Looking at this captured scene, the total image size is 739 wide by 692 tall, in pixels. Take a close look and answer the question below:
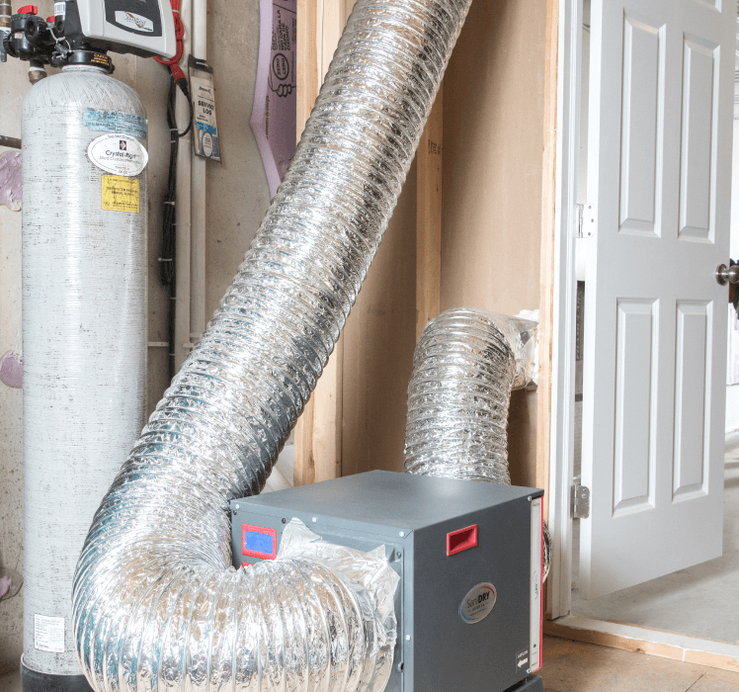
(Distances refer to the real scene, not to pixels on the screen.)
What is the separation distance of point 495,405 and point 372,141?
28.1 inches

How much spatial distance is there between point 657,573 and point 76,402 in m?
1.80

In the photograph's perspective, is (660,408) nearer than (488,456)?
No

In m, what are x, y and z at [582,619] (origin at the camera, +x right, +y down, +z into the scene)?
(0.61, 0.79, 2.21)

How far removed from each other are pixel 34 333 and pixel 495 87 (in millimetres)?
1518

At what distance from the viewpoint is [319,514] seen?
1.33 metres

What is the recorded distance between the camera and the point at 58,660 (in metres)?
1.71

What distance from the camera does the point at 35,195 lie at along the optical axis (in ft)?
5.57

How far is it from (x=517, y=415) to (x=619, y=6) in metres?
1.23

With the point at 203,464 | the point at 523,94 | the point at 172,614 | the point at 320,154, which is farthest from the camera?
the point at 523,94

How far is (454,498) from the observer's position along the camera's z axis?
1.44 meters

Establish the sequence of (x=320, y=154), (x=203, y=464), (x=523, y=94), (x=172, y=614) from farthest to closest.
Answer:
1. (x=523, y=94)
2. (x=320, y=154)
3. (x=203, y=464)
4. (x=172, y=614)

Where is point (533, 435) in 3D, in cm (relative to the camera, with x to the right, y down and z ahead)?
(49, 27, 227)

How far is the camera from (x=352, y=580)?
1.20 m

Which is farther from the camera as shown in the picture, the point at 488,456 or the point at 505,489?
the point at 488,456

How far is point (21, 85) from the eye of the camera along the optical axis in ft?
6.83

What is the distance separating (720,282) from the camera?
2646 millimetres

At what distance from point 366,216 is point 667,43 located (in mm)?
1342

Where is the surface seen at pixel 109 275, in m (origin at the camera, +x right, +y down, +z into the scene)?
(-0.59, -0.16, 1.72)

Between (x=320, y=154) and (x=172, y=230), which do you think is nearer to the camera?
(x=320, y=154)

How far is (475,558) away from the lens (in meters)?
1.34

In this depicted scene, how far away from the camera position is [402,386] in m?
2.60

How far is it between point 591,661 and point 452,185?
1.46 meters
